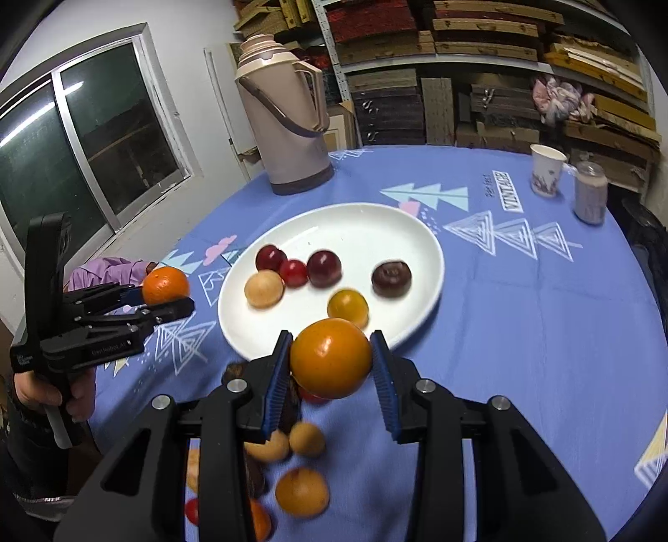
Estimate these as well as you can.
From the look of it, the smooth orange fruit seen at column 331, row 364 is 3.9 inches from the camera.
The smooth orange fruit seen at column 331, row 364 and the spot at pixel column 207, row 79 sit about 68.7 inches from each other.
As for the spot at pixel column 368, row 352 and the spot at pixel column 400, row 119, the farther away is the spot at pixel column 400, row 119.
As for the spot at pixel column 198, row 145 and the spot at pixel column 388, row 484, the farther away is the spot at pixel column 198, row 145.
